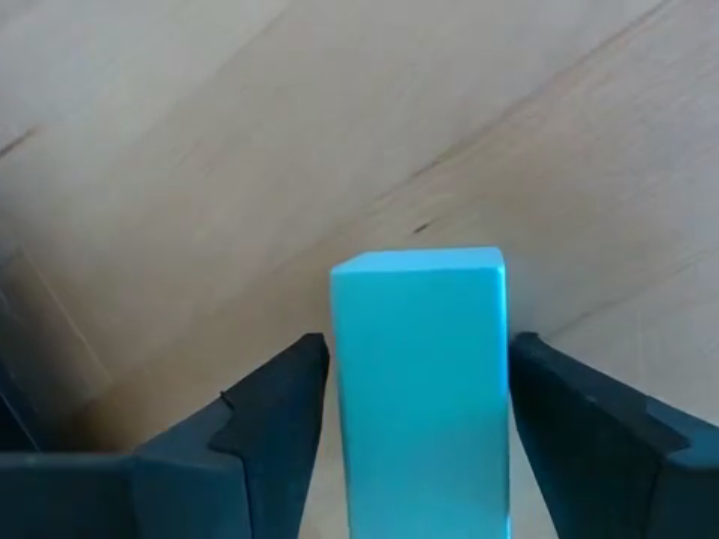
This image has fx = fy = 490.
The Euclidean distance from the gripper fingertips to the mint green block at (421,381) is 2.3 cm.
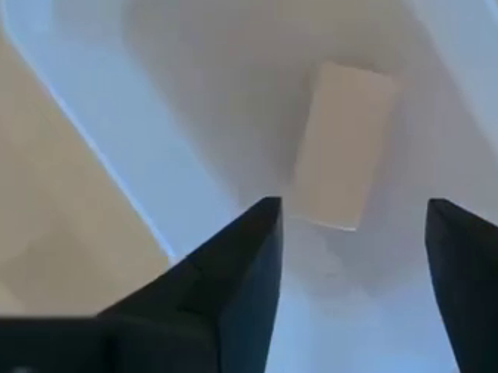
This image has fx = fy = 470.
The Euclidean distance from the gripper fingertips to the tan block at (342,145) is 7.8 cm.
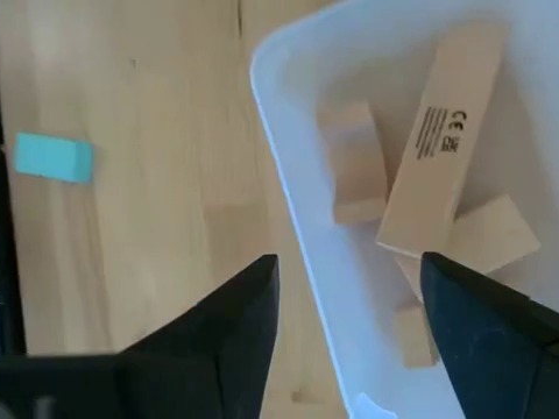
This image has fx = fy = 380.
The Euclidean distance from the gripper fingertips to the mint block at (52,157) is 27.3 cm.
